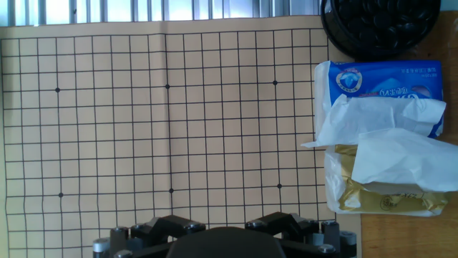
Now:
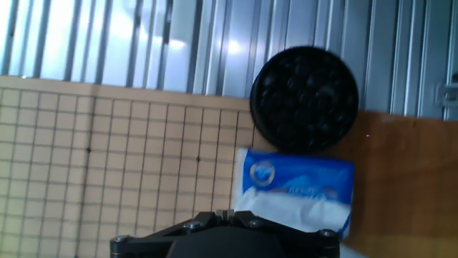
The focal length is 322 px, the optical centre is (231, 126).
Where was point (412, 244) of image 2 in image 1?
out of view
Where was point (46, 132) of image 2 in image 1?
[123, 74]
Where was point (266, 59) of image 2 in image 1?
out of view
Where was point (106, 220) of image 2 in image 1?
[194, 153]
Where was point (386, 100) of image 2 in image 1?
out of view
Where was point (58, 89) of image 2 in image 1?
[127, 31]
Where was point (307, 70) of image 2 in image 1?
out of view
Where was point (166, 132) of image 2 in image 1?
[239, 59]
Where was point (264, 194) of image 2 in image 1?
[355, 99]
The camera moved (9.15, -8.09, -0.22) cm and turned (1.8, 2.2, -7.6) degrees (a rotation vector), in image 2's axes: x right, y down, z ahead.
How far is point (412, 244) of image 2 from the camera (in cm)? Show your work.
Same point in image 1: out of view, so can't triangulate
Estimated depth ≈ 44.8 cm
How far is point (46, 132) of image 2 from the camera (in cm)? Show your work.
Same point in image 1: (123, 74)
Lens distortion: small
Without the rotation = (123, 74) rotated by (-1.8, -2.2, 7.6) degrees = (117, 69)
Shift in x = 117 - 46 = 71 px
Pixels from centre = 117 - 231 = -114 px
Depth = (focal length × move right - pixels from centre × move ahead) / shift = (322 × 9.15 - (-114) × (-0.22)) / 71 = (2946.3 - 25.08) / 71 = 2921.22 / 71 = 41.1 cm
